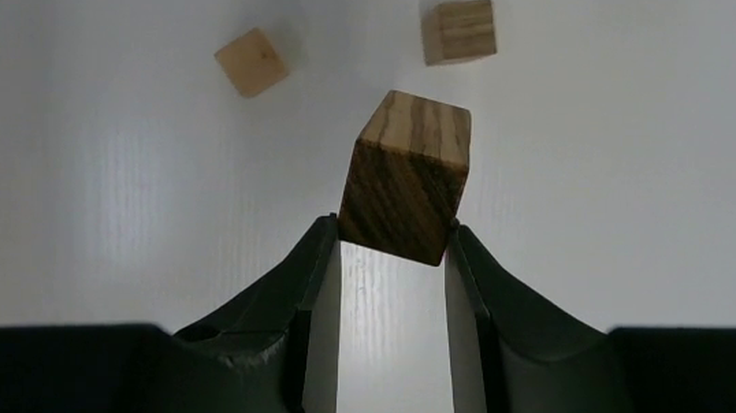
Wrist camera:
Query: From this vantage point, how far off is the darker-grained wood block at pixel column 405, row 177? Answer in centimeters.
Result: 13.4 centimeters
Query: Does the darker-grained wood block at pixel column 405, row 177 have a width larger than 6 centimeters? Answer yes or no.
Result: No
